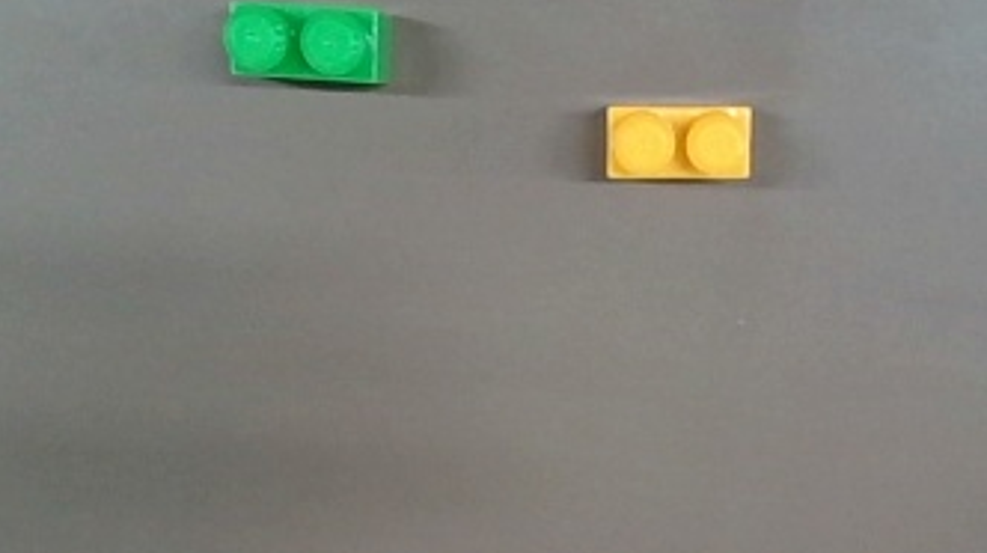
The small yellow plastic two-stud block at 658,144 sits 49.3cm from the camera.
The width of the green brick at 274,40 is 3.2cm.
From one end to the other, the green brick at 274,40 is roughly 6.8cm.
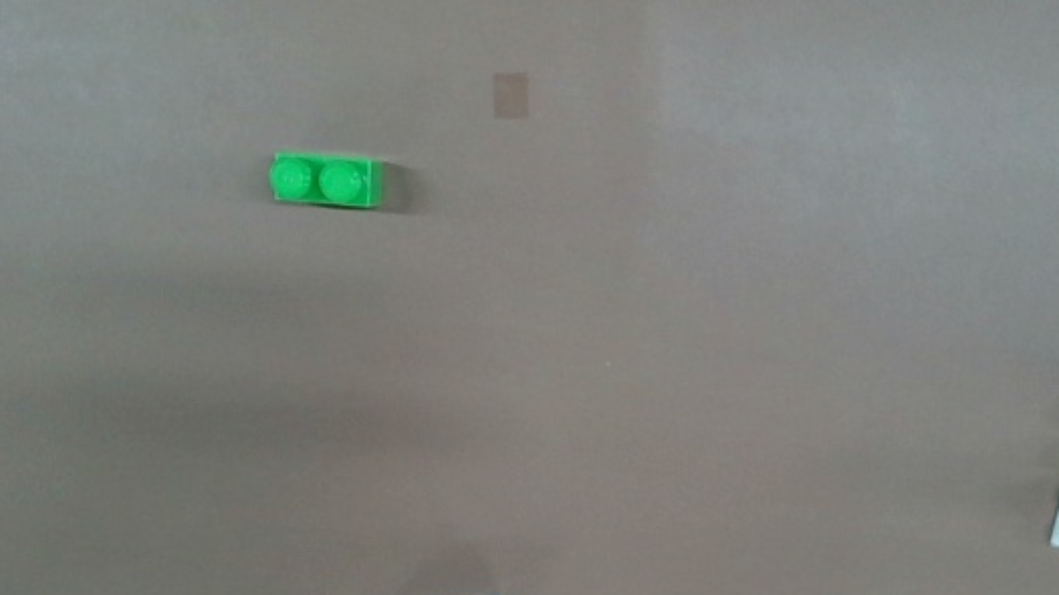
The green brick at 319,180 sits 51.2cm from the camera.
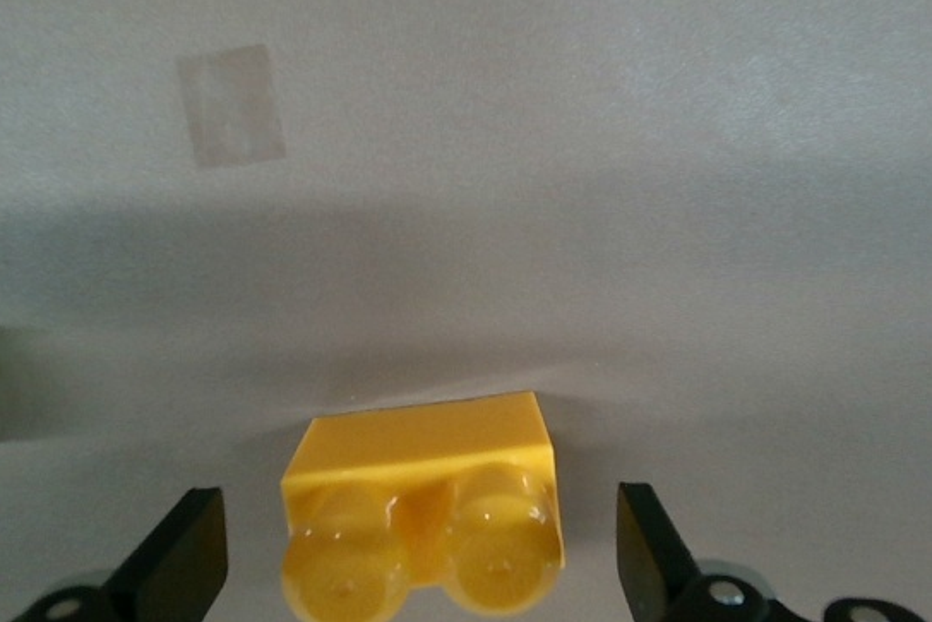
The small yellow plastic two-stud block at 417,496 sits 15.1cm from the camera.
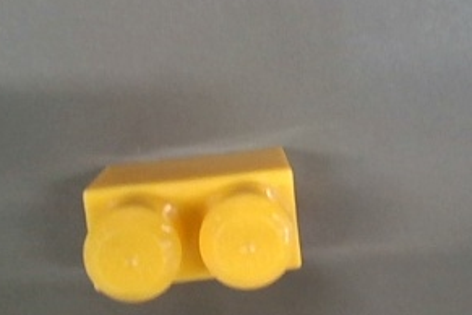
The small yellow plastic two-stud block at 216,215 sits 17.7cm from the camera.
